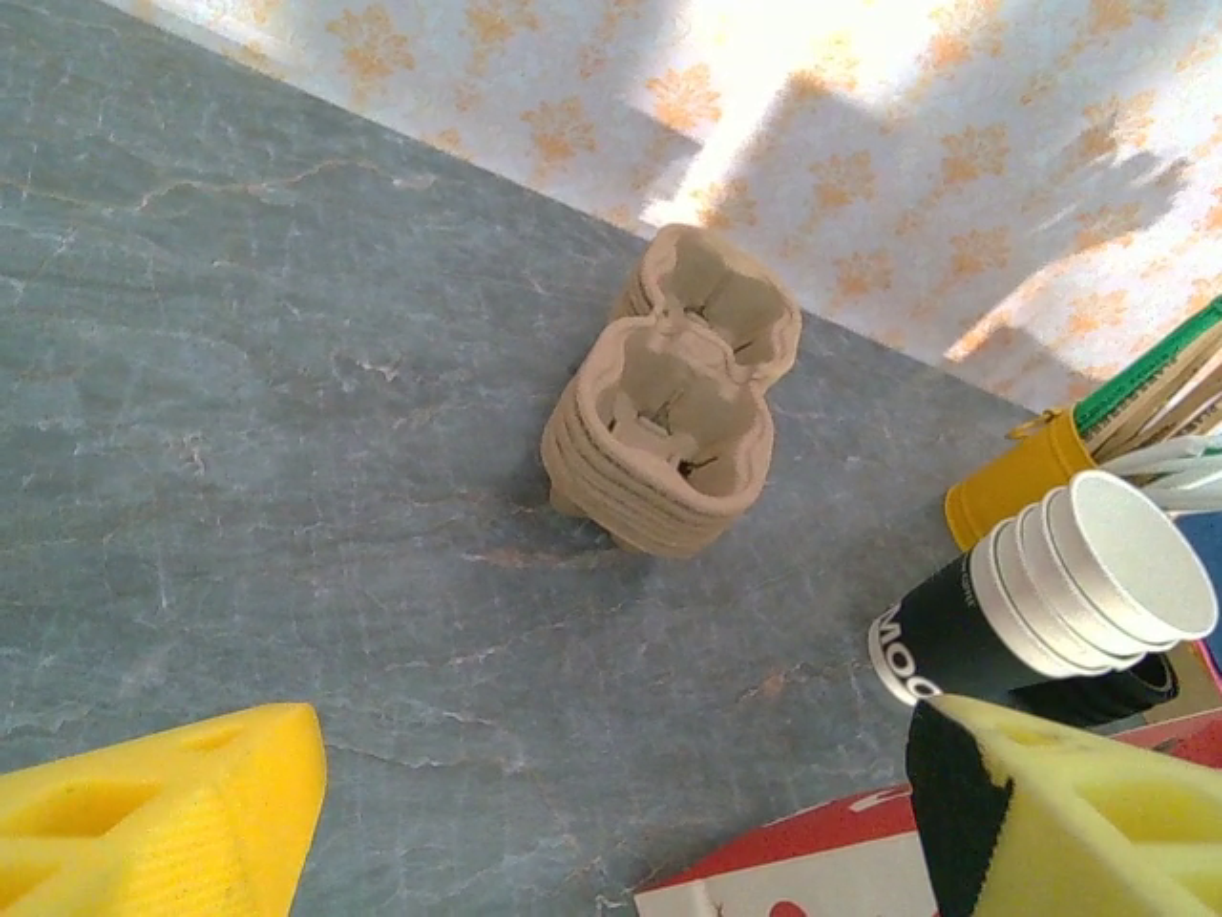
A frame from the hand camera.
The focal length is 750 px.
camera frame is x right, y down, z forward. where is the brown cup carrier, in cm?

(3.2, -1.7, 41.8)

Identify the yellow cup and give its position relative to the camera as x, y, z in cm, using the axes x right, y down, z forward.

(30.4, -0.4, 50.5)

